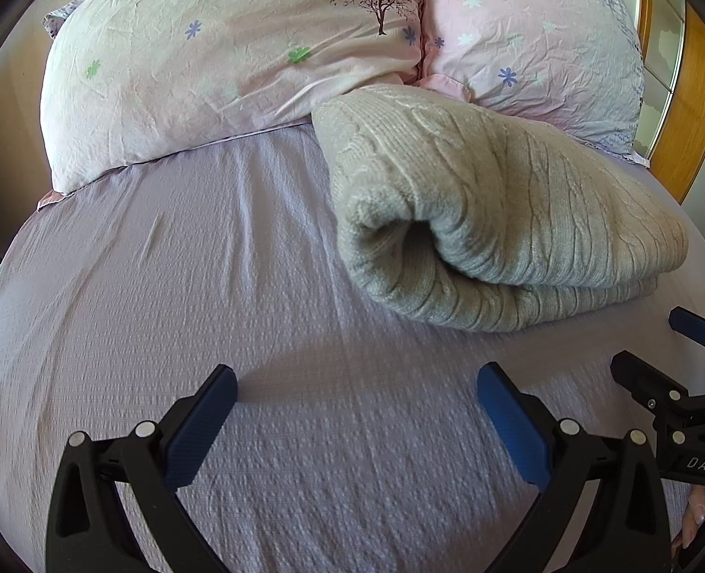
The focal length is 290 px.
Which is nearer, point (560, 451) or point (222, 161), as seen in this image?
point (560, 451)

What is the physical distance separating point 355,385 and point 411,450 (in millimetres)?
37

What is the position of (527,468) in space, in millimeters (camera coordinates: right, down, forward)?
(51, 54, 61)

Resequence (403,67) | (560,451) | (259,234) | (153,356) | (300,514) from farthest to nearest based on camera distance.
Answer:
1. (403,67)
2. (259,234)
3. (153,356)
4. (300,514)
5. (560,451)

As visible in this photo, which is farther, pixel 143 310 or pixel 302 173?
pixel 302 173

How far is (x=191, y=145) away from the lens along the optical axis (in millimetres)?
242

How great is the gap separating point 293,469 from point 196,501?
0.048 m

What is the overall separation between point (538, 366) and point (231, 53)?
35.0 cm

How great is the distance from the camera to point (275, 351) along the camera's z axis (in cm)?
12.8

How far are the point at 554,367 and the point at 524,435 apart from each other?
0.073 metres

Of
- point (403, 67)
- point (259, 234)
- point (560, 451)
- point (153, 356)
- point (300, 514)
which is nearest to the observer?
point (560, 451)

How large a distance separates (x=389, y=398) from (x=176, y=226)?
17.8 centimetres

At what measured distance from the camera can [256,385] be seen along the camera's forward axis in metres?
0.118

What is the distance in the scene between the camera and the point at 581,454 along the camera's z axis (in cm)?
4.8

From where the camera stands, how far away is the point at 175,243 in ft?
0.547

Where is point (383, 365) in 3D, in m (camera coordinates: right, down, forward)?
(0.014, 0.035, 0.126)

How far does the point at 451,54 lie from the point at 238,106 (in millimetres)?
250

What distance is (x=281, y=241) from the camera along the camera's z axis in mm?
166

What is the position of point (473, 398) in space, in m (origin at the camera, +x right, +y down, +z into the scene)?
(0.054, 0.051, 0.115)

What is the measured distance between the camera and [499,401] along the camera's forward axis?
9.1cm

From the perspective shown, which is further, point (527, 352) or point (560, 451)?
point (527, 352)

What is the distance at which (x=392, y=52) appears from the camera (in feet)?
0.781

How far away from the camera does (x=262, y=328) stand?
0.442ft
